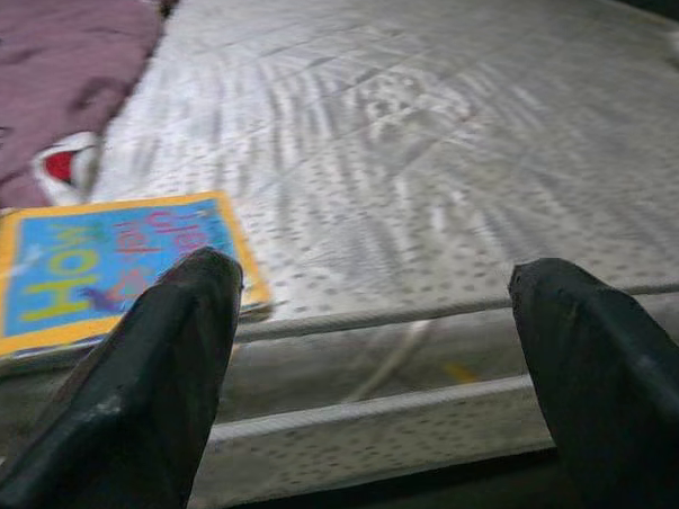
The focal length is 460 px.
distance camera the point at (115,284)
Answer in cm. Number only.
34.3
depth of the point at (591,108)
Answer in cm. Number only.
70.6
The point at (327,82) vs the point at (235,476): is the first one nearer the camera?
nope
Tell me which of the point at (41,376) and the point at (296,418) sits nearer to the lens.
point at (41,376)
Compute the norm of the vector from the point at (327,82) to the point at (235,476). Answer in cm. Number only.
56.8
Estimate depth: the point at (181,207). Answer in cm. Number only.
43.2
